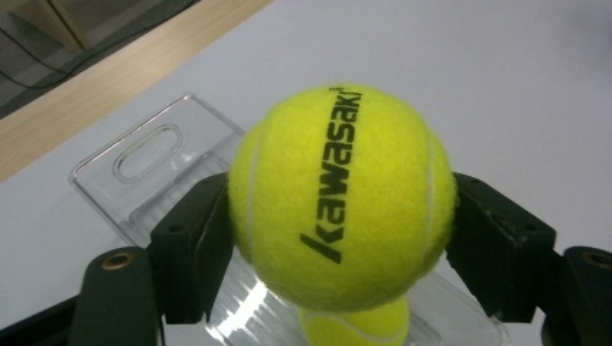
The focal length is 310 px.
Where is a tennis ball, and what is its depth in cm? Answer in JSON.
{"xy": [341, 183], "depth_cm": 5.8}
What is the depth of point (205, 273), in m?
0.073
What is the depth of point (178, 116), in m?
0.239
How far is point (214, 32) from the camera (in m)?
0.411
